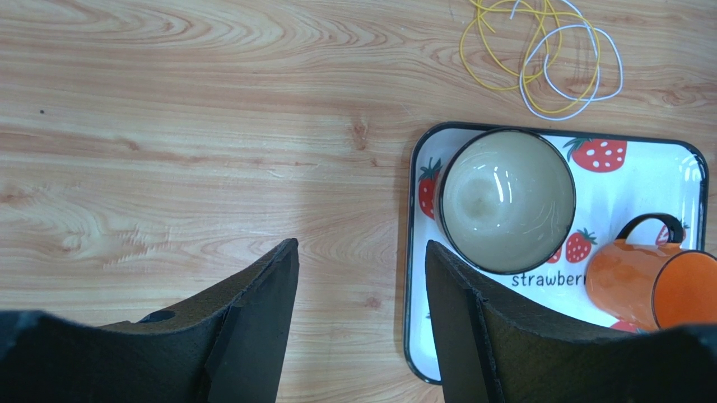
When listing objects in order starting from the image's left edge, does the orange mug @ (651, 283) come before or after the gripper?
after
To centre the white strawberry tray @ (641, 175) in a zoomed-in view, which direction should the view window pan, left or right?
right
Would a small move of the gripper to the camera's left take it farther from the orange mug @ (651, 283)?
yes
